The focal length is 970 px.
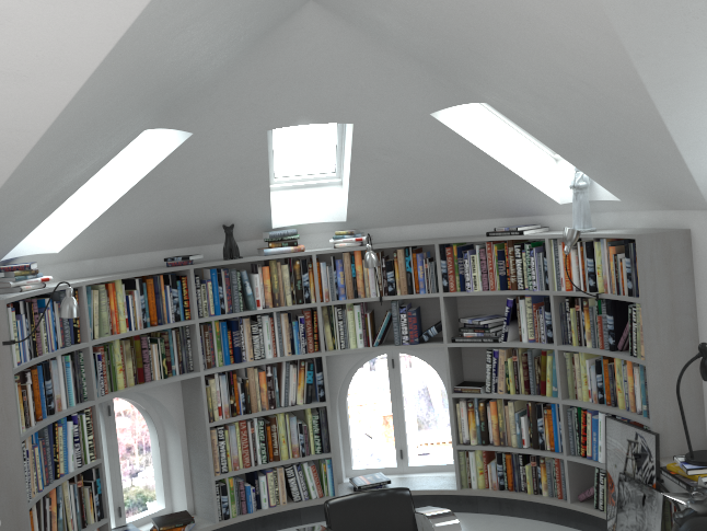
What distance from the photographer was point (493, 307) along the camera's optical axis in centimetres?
735

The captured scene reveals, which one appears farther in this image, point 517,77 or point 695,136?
point 517,77

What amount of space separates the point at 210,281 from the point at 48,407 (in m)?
1.56

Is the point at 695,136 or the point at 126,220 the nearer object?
the point at 695,136

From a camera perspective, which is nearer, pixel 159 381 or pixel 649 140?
pixel 649 140

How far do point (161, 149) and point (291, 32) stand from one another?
3.83 feet

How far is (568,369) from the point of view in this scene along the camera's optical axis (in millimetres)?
6682

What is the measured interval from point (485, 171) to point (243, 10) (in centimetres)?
282

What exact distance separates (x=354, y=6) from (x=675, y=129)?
1.79 m

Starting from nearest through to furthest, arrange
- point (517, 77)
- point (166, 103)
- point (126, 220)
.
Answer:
point (517, 77), point (166, 103), point (126, 220)

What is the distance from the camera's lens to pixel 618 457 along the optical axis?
20.3 ft

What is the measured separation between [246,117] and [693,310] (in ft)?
9.89

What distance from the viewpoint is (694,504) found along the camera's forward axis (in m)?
4.20

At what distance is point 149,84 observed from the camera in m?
4.32

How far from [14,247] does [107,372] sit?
42.7 inches

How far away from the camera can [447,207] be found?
7277 millimetres

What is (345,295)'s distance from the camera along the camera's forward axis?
24.2 ft

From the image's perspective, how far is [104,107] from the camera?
4.08m

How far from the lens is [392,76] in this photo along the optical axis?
5.89m

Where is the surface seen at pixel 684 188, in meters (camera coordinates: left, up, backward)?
(-1.84, 0.43, -5.33)

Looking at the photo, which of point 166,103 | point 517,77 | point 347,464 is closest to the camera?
point 517,77

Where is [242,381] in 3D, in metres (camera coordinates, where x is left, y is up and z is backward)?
(0.82, -0.86, -7.27)

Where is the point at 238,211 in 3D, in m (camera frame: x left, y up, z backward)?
(0.84, 0.39, -7.13)
